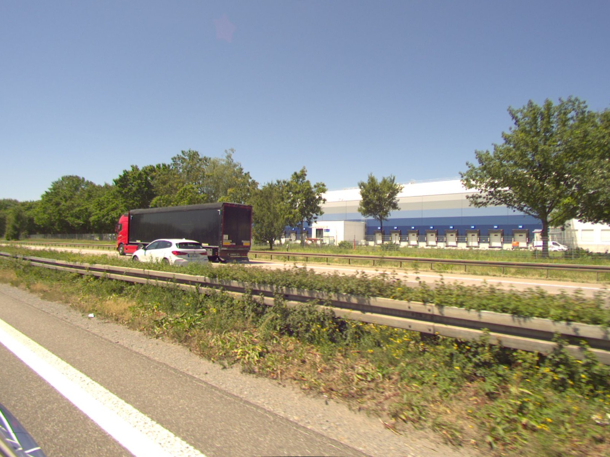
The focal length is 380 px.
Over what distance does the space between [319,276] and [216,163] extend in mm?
53629

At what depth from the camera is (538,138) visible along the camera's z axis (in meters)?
30.6

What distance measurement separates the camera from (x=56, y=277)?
36.8ft

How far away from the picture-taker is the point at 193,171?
69.3 meters

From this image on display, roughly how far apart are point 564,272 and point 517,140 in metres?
14.7

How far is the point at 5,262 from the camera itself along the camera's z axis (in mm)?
15772

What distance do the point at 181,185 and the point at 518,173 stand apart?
183ft

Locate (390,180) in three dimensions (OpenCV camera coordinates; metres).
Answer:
(9.83, -5.37, 43.94)

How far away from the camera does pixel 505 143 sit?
32111 millimetres

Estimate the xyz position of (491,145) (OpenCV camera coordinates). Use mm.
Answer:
(17452, -7612, 35740)

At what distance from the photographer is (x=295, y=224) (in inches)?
1924

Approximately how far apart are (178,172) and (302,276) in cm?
6110

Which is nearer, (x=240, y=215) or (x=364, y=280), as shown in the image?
(x=364, y=280)

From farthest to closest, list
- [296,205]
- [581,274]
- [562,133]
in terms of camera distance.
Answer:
[296,205], [562,133], [581,274]

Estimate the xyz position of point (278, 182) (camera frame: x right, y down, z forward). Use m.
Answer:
(-4.08, -6.93, 58.49)

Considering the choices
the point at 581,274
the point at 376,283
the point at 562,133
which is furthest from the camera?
the point at 562,133

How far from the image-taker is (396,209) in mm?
45004

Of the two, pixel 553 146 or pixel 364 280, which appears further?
pixel 553 146

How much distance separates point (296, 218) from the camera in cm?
5058

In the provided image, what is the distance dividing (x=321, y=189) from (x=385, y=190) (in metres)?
9.65

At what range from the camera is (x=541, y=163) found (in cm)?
3014

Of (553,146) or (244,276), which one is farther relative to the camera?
(553,146)

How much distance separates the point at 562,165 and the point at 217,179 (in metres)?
51.8
